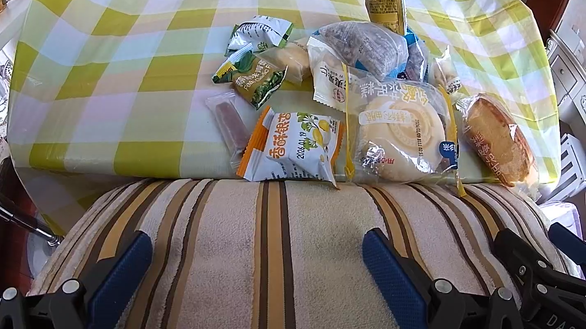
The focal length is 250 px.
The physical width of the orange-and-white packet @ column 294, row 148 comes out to 6 cm.
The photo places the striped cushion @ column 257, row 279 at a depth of 10 cm.
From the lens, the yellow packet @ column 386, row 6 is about 18 cm away.
